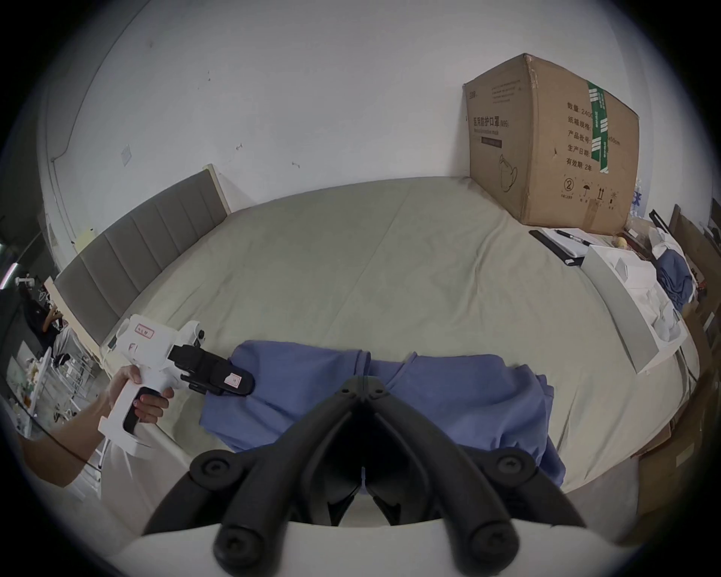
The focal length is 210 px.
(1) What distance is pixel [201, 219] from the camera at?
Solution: Maybe 0.995 meters.
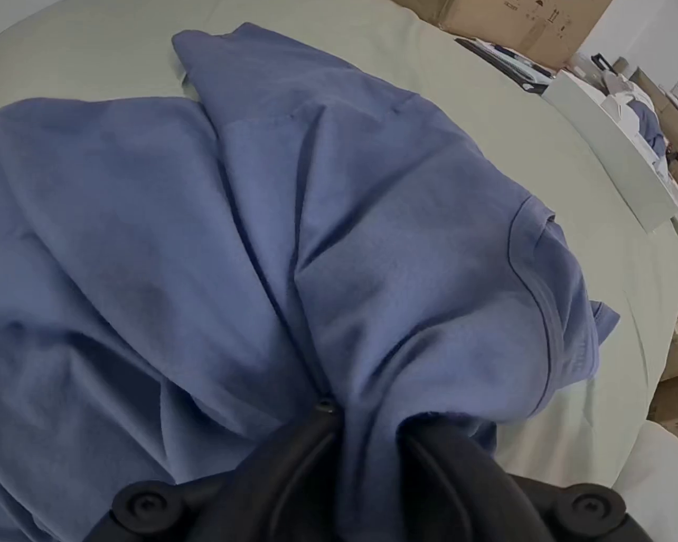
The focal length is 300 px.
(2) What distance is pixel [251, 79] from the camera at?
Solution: Maybe 0.174 meters.
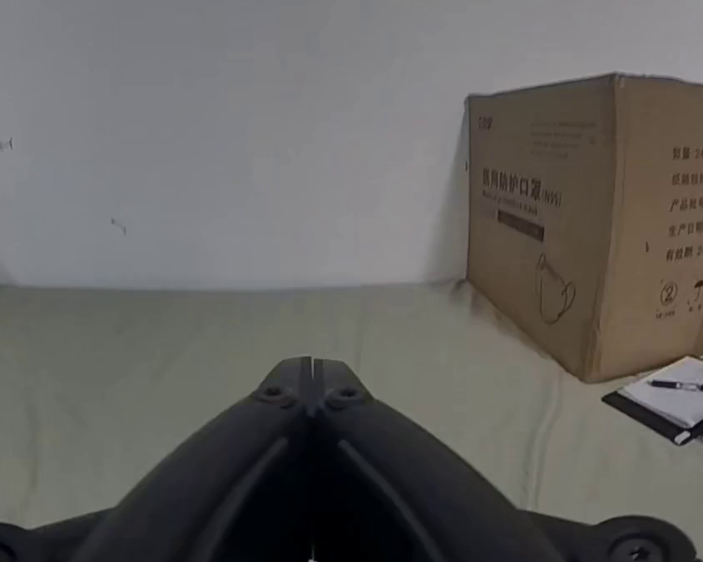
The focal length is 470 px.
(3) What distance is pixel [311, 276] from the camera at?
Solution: Maybe 1.238 meters.
